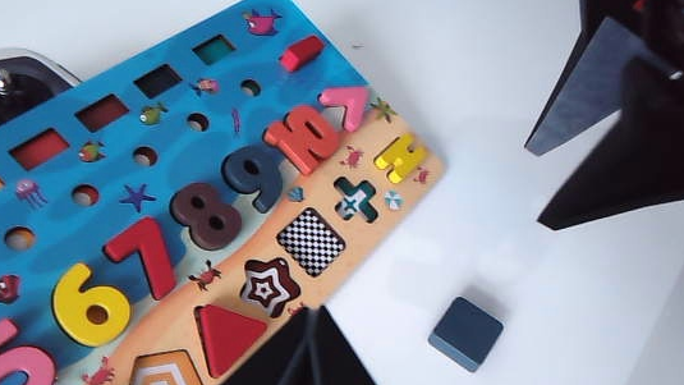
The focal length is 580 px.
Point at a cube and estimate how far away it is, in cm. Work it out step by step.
Location: (464, 331)
Endpoints: (450, 358), (483, 308)
Size in the image = √((483 − 450)² + (358 − 308)²) = 60 px
Physical size ≈ 3.7 cm
Depth = focal length × physical size ÷ size in the image = 580 × 3.7 ÷ 60 = 35.8 cm
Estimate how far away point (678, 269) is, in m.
0.416
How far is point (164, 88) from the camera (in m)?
0.351
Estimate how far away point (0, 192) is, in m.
0.294
